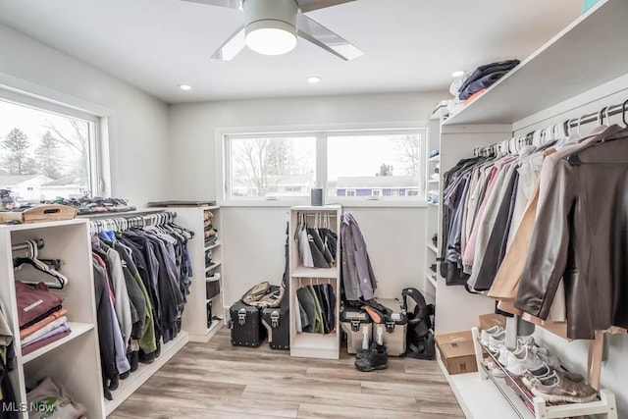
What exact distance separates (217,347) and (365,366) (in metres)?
1.34

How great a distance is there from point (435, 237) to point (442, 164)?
0.70 meters

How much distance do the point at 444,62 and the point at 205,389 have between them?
117 inches

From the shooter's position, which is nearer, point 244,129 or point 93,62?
point 93,62

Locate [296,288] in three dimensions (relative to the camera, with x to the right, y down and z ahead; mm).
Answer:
(-158, 723, 2598)

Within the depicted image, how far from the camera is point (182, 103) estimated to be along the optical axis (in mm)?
3059

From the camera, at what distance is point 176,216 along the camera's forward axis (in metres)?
2.66

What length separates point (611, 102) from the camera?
1.31m

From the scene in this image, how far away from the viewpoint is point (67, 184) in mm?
2150

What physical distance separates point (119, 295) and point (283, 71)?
6.48 feet

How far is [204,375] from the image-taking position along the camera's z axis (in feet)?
7.19

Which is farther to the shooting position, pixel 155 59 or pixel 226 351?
pixel 226 351

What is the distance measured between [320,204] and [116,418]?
79.5 inches

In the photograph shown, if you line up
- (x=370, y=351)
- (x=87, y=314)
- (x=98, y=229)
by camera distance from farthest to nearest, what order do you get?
1. (x=370, y=351)
2. (x=98, y=229)
3. (x=87, y=314)

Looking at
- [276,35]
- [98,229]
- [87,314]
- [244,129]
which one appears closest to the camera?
[276,35]

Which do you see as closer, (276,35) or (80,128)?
(276,35)

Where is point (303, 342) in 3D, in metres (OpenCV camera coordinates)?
(-0.09, 1.18, 2.49)

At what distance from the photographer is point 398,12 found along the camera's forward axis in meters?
1.52

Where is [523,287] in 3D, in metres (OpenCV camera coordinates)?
(0.74, 0.28, 1.00)

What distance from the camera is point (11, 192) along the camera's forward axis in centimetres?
172

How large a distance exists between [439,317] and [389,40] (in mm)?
2115

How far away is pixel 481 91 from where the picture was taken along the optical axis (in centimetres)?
164

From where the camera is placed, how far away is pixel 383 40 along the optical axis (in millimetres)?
1803
